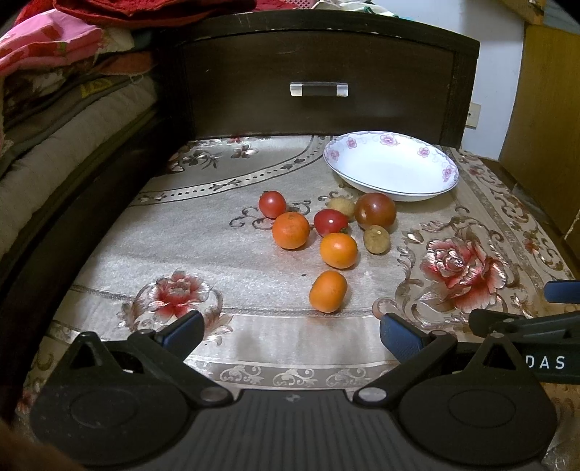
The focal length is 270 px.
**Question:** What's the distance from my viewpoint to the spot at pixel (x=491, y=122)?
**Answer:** Close to 67.2 cm.

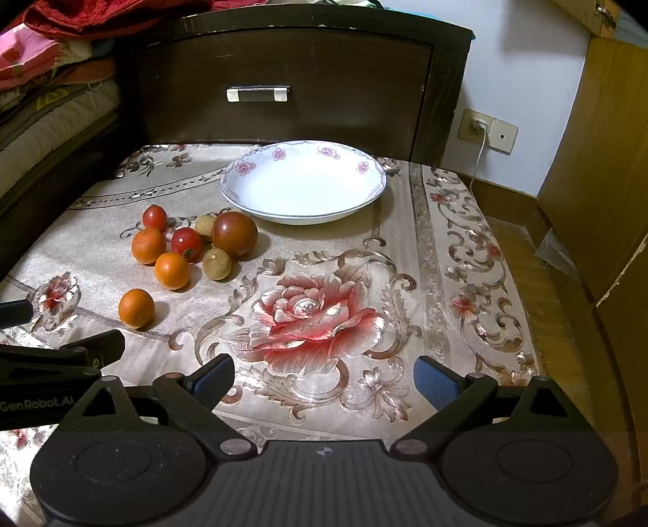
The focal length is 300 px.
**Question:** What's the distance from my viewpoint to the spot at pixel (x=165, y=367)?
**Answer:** Close to 18.4 cm.

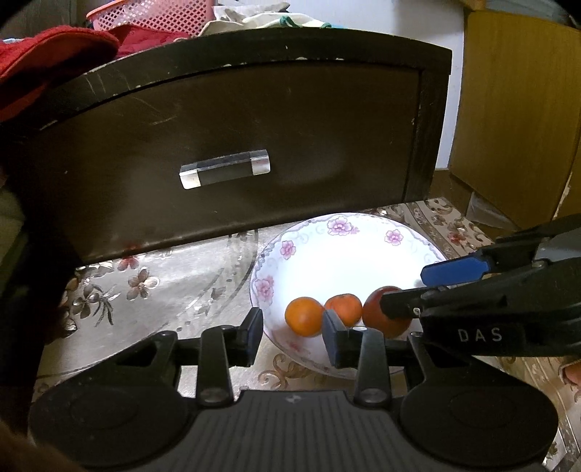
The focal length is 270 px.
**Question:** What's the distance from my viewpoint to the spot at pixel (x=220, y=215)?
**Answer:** Close to 29.6 cm.

